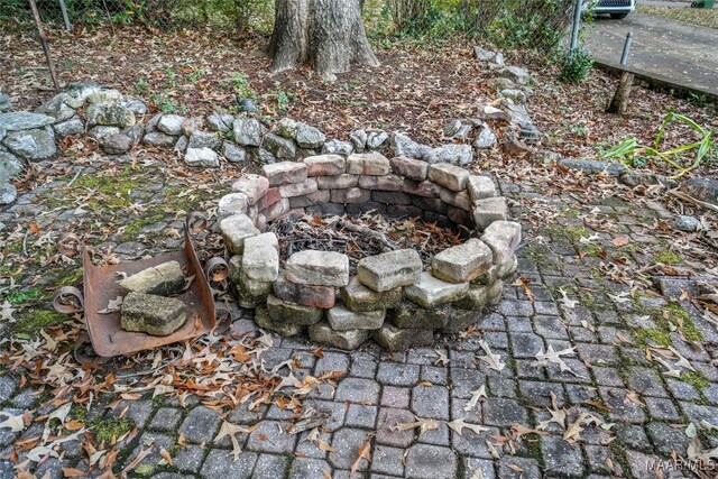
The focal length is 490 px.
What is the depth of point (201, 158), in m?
5.27
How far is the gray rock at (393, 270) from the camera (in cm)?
295.3
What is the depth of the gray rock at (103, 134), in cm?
548.0
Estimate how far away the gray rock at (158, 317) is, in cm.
290.8
